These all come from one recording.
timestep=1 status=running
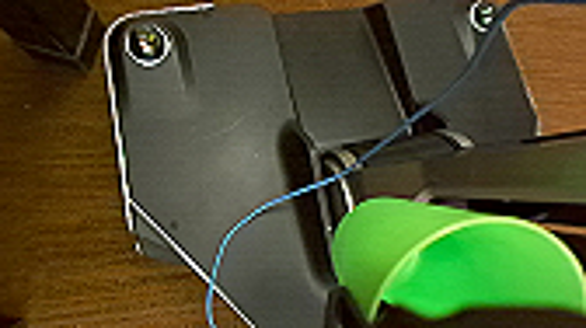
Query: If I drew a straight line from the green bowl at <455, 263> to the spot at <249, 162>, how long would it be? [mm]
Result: 282 millimetres
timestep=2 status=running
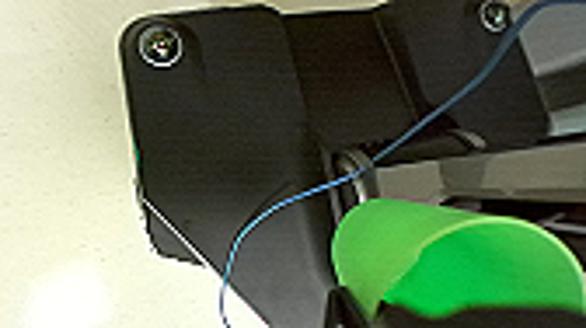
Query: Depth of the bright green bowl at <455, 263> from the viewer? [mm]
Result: 165 millimetres
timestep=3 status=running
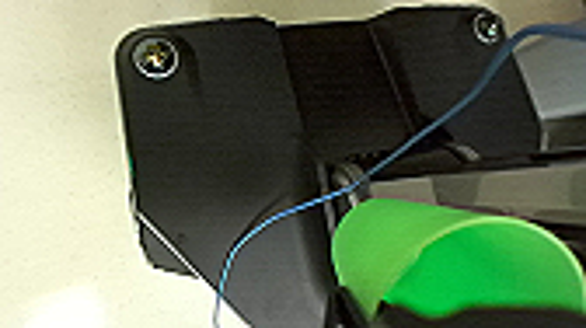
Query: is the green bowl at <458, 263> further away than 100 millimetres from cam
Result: Yes
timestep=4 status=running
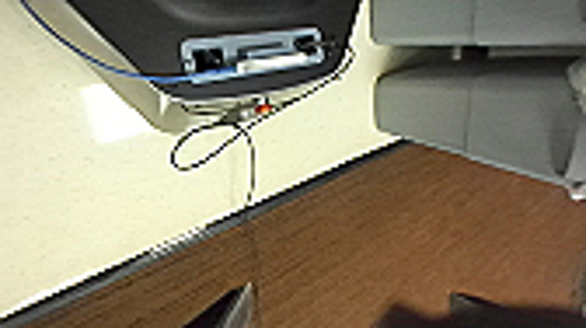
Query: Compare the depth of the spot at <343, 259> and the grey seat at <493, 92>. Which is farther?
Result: The spot at <343, 259>
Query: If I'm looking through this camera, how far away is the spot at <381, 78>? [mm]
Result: 1078 millimetres
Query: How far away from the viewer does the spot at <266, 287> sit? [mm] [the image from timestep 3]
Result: 375 millimetres
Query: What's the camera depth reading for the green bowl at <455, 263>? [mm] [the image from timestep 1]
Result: 169 millimetres
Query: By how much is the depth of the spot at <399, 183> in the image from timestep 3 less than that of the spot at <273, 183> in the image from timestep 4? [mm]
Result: 654 millimetres
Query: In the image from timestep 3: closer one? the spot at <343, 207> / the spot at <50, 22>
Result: The spot at <343, 207>
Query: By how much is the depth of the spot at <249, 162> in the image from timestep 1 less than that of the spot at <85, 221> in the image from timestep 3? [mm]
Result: 222 millimetres
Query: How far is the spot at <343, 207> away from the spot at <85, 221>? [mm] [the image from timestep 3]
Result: 548 millimetres
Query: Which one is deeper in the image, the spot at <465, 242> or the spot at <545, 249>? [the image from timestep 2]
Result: The spot at <465, 242>
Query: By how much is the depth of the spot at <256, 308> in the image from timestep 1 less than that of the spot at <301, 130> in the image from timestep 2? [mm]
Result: 55 millimetres
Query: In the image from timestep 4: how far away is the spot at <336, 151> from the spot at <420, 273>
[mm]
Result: 905 millimetres
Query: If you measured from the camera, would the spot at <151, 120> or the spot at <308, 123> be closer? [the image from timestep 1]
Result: The spot at <151, 120>
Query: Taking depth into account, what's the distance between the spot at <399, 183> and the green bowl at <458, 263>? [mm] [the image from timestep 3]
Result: 131 millimetres
